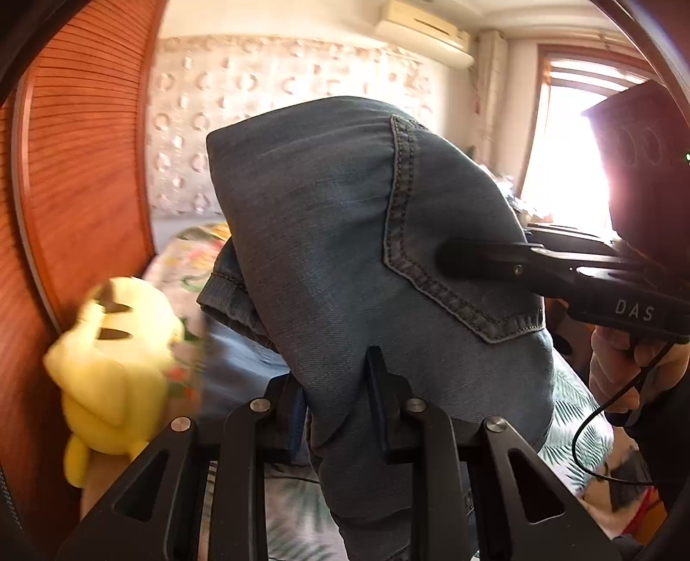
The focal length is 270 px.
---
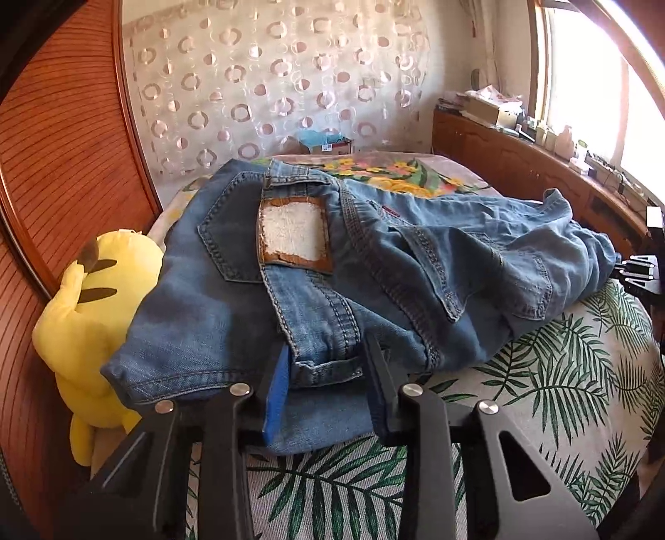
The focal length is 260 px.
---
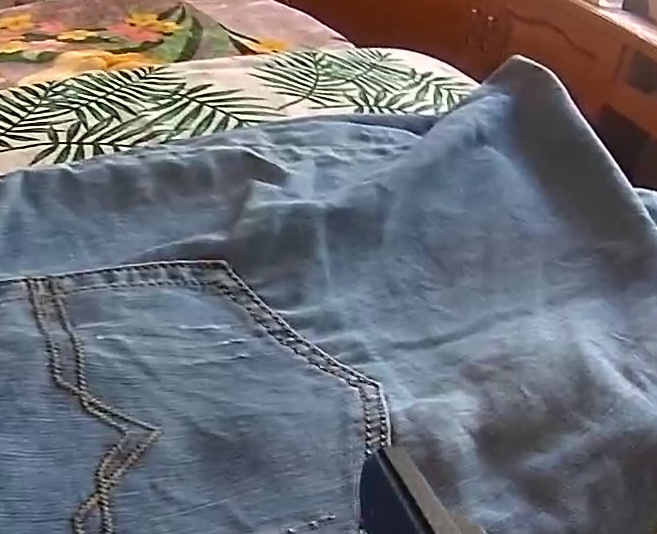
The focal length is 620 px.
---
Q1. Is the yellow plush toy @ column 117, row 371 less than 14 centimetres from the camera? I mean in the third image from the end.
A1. no

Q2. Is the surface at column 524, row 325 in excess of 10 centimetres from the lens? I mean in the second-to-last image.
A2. yes

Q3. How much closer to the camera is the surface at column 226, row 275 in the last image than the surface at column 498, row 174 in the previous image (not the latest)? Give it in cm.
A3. 109.3

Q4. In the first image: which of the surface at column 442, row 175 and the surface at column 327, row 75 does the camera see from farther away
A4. surface at column 327, row 75

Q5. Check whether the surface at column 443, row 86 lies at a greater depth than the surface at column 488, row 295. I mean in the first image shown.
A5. yes

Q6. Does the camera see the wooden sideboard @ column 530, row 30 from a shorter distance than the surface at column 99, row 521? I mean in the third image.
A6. no

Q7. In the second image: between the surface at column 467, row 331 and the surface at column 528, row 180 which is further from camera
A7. surface at column 528, row 180

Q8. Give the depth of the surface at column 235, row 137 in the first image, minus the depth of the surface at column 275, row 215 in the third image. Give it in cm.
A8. -13.1

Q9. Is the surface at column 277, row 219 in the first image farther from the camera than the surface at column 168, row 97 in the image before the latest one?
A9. no

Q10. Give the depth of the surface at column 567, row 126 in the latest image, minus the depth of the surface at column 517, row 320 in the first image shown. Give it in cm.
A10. 22.4

